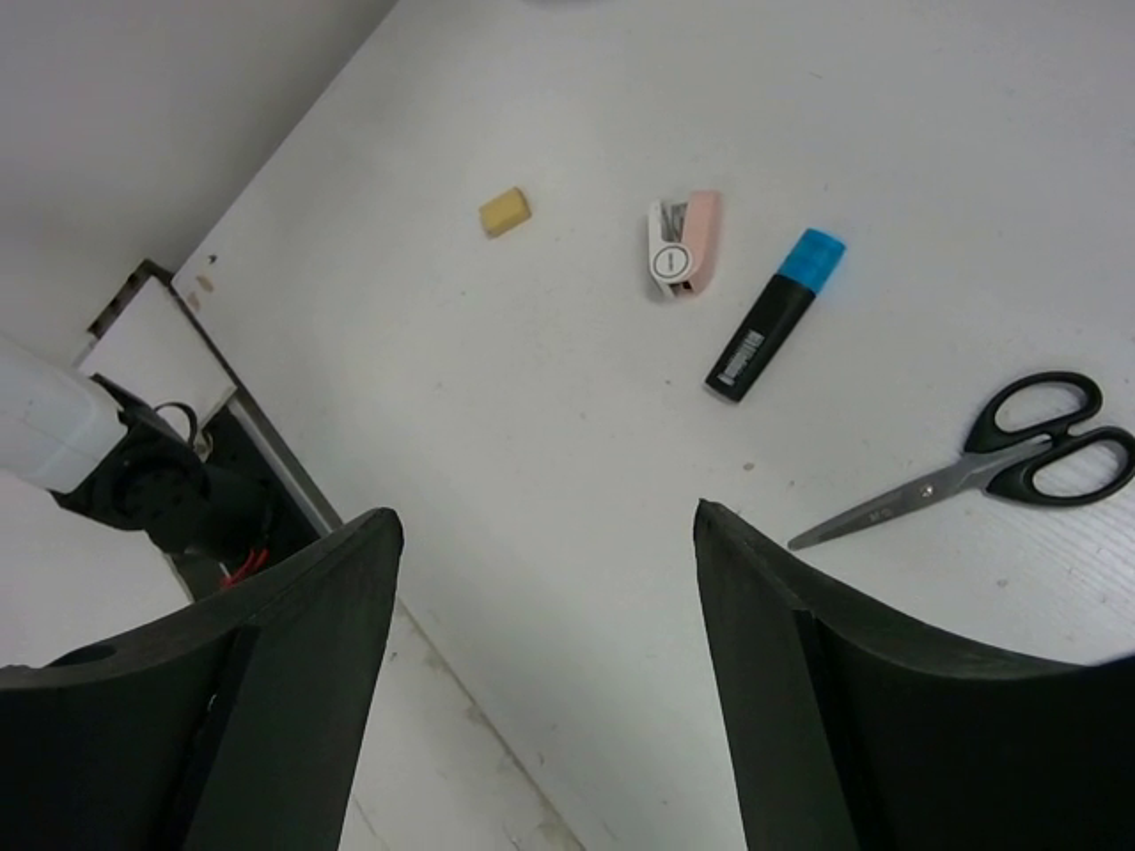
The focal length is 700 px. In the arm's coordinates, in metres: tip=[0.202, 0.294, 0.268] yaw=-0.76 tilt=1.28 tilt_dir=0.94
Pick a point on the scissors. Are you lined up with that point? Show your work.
Scissors: at (1002, 461)
Where the gripper would land if lowered vertically: (755, 630)
Error right in the picture ≈ 0.125 m
Error up in the picture ≈ 0.069 m
Picture right, in the arm's axes = (cos(yaw), sin(yaw)) = (cos(-0.76), sin(-0.76)) = (0.725, -0.689)
Picture up, in the arm's axes = (-sin(yaw), cos(yaw)) = (0.689, 0.725)
Move = error right × picture right + error up × picture up = 0.125 × (0.725, -0.689) + 0.069 × (0.689, 0.725) = (0.138, -0.036) m
New position = tip + move = (0.202, 0.294) + (0.138, -0.036) = (0.340, 0.258) m
Length of the move = √(0.138² + (-0.036)²) = 0.143 m
Lined up (within 0.02 m)? 0.143 ≥ 0.02, so no
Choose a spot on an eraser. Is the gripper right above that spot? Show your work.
Eraser: at (506, 211)
Where the gripper would land if lowered vertically: (755, 630)
Error right in the picture ≈ -0.138 m
Error up in the picture ≈ 0.288 m
Picture right, in the arm's axes = (cos(yaw), sin(yaw)) = (cos(-0.76), sin(-0.76)) = (0.725, -0.689)
Picture up, in the arm's axes = (-sin(yaw), cos(yaw)) = (0.689, 0.725)
Move = error right × picture right + error up × picture up = -0.138 × (0.725, -0.689) + 0.288 × (0.689, 0.725) = (0.098, 0.304) m
New position = tip + move = (0.202, 0.294) + (0.098, 0.304) = (0.300, 0.598) m
Length of the move = √(0.098² + 0.304²) = 0.319 m
Lined up (within 0.02 m)? 0.319 ≥ 0.02, so no
